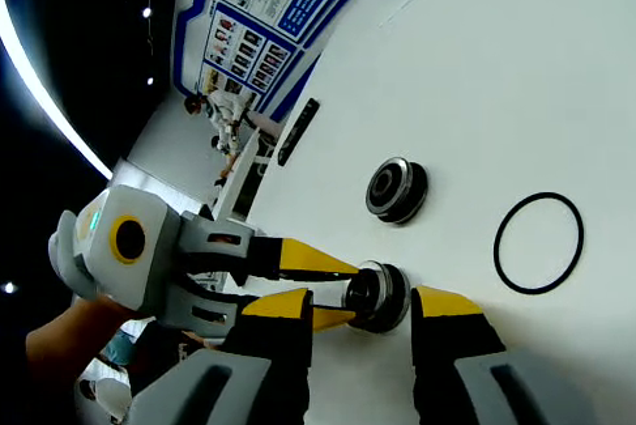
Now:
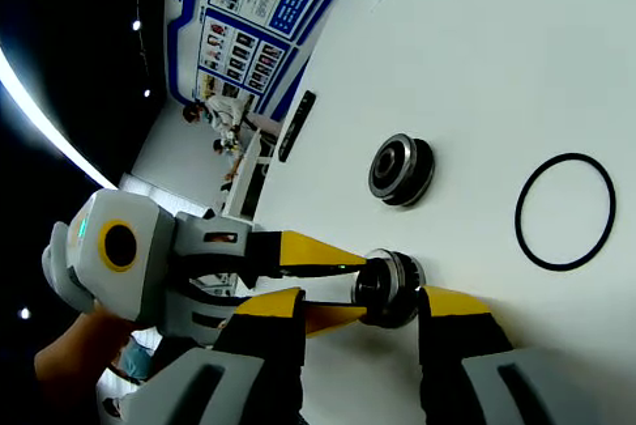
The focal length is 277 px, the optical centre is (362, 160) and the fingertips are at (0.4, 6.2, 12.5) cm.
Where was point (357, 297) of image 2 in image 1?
[347, 302]
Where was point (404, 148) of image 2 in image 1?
[401, 170]
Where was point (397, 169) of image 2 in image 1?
[393, 189]
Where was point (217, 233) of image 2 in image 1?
[221, 234]
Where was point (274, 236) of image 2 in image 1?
[276, 241]
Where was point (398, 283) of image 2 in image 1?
[386, 292]
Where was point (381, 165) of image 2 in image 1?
[379, 184]
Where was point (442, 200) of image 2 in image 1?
[431, 222]
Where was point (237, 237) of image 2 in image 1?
[239, 239]
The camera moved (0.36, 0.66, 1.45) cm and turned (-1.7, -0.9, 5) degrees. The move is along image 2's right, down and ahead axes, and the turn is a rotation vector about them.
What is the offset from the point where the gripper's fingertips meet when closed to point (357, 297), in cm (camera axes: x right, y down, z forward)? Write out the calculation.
In image 1: (347, 302)
Lens distortion: too large to triangulate
Depth ≈ 13.5 cm
Right of the camera ≈ -0.3 cm
Down from the camera ≈ 7.3 cm
From the fingertips = (right, down, depth) - fingertips = (-0.3, 7.3, 13.5) - (0.4, 6.2, 12.5) = (-0.7, 1.1, 1.0) cm
Is that point where the fingertips would close? maybe
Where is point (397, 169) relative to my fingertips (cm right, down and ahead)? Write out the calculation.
In image 1: (393, 189)
Lens distortion: small
Corrected for the turn = (393, 189) rotated by (1.7, 0.9, -5) degrees = (399, 178)
Disparity in y = 178 - 169 = 9 px, too small to triangulate
Depth ≈ 15.6 cm
Right of the camera = (x - centre x) × depth / focal length = (397 - 362) × 15.6 / 277 = 2.0 cm
Down from the camera = (y - centre y) × depth / focal length = (169 - 160) × 15.6 / 277 = 0.5 cm
From the fingertips = (right, down, depth) - fingertips = (2.0, 0.5, 15.6) - (0.4, 6.2, 12.5) = (1.6, -5.7, 3.1) cm
Is that point where the fingertips would close? no
